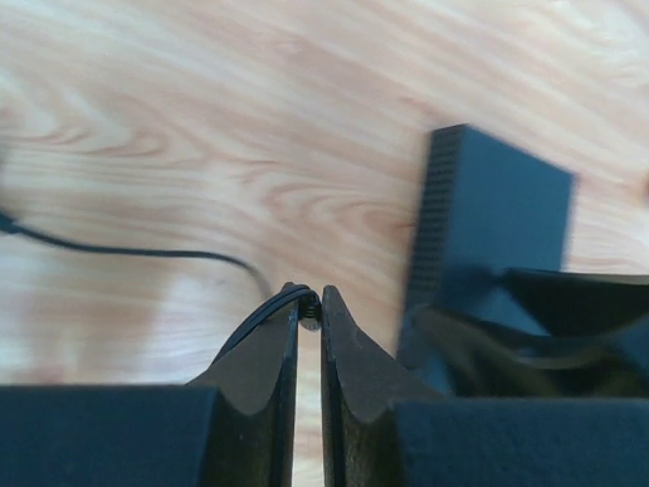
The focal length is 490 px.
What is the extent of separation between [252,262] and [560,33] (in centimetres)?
26.5

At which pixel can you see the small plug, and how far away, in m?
(310, 306), 0.129 m

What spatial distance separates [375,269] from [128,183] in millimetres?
125

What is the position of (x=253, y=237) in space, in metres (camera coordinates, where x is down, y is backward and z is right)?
(-0.003, -0.215, -0.031)

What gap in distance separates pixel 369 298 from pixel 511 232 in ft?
0.283

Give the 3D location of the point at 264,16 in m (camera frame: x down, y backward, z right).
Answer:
(-0.101, -0.215, -0.027)

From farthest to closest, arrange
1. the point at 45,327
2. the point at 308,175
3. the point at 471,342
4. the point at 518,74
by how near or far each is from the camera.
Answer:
the point at 518,74
the point at 308,175
the point at 471,342
the point at 45,327

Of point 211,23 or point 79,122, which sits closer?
point 79,122

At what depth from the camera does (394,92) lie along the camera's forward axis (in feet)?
0.833

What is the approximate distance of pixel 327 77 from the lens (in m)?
0.233

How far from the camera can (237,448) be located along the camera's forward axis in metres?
0.037

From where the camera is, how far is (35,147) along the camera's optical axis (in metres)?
0.170

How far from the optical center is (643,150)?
15.06 inches

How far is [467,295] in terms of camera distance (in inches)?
9.77

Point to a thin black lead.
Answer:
(117, 252)

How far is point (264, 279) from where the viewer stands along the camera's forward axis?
0.218 m

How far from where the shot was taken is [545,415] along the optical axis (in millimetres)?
33

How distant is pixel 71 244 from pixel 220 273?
0.193 ft

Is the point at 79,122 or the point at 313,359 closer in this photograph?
the point at 313,359
